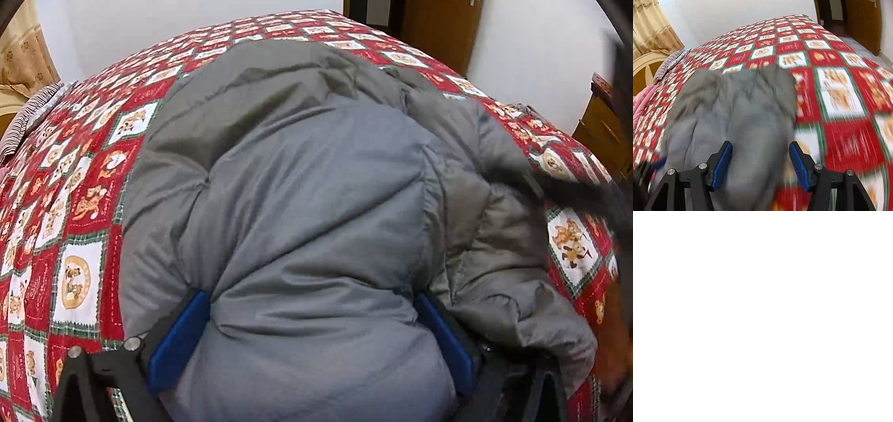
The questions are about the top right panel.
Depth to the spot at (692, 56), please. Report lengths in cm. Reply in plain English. 88.1 centimeters.
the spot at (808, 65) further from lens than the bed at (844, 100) yep
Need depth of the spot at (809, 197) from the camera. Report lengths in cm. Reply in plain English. It's about 10.0 centimeters away.
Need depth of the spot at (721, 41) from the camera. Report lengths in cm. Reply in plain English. Approximately 81.7 centimeters.
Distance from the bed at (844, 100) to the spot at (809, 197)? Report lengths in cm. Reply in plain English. About 16.6 centimeters apart.
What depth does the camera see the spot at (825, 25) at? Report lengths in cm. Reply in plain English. Somewhere near 220.3 centimeters.
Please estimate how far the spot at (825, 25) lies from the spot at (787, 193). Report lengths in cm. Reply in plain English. Around 351.4 centimeters.
